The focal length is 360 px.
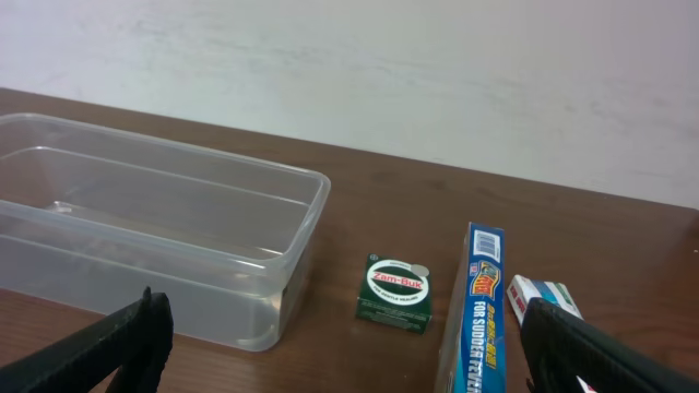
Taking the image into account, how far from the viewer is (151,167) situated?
32.8cm

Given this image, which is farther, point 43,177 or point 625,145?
point 625,145

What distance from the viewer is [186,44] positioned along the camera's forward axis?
571 mm

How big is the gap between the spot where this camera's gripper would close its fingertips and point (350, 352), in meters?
0.203

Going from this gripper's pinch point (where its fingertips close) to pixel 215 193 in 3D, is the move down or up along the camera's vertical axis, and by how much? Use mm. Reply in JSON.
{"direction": "up", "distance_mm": 36}

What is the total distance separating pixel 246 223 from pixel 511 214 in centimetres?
36.5

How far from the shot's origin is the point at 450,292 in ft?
1.152

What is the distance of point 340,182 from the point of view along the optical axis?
20.05 inches

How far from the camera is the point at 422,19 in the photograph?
0.509 m

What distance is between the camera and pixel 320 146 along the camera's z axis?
60.4 cm

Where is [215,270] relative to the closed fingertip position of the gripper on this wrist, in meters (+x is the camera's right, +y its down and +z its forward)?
(-0.080, 0.012, 0.123)

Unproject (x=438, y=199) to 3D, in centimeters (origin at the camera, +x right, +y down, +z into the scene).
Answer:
(13.2, 0.6, 50.8)

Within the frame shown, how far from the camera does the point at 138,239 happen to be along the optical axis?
0.219 m

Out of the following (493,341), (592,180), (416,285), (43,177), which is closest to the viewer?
(493,341)

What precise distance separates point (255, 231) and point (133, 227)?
0.424 ft

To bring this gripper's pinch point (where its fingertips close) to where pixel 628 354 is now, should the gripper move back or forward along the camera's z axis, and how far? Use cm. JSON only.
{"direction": "back", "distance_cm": 3.0}

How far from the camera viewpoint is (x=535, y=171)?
59.7 centimetres

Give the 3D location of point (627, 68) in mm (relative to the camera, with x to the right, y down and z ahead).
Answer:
(406, -183, 506)

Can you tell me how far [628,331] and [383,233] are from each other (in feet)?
0.840

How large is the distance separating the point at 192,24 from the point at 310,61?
19.5 centimetres

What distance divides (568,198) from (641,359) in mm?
594

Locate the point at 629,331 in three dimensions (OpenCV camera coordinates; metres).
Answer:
(0.272, 0.131, 0.337)

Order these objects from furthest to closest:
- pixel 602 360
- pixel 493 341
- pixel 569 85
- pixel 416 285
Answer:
pixel 569 85 > pixel 416 285 > pixel 493 341 > pixel 602 360

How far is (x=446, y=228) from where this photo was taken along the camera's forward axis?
44.7 cm

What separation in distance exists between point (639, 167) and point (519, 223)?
10.65 inches

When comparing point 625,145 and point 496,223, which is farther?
point 625,145
